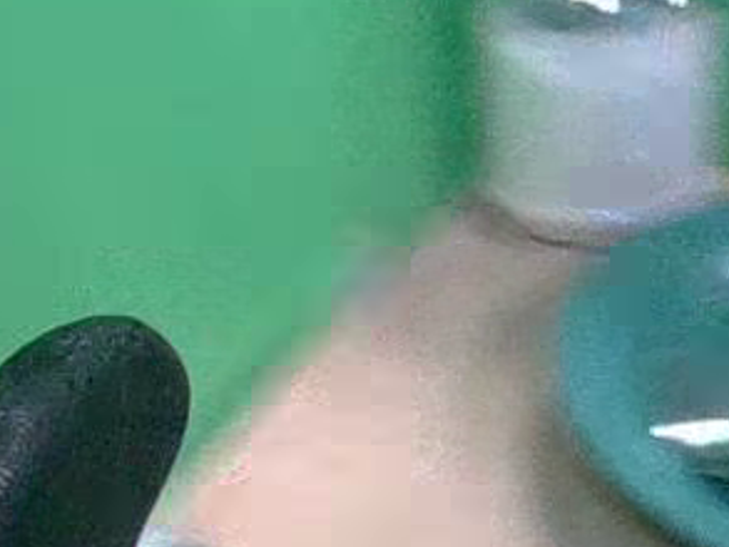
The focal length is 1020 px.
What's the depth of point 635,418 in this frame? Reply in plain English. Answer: The distance from the camera to point 635,418 is 31.3cm.
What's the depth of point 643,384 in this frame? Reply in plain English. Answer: The distance from the camera to point 643,384 is 33.0cm.
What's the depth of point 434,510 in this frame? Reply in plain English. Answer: The distance from the camera to point 434,510 is 31.2cm.
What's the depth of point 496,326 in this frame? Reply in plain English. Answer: The distance from the camera to point 496,326 is 38.9cm.
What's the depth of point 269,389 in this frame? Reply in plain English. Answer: The distance from the camera to point 269,389 is 36.8cm.
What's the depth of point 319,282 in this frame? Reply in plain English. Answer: The distance from the camera to point 319,282 is 38.6cm.
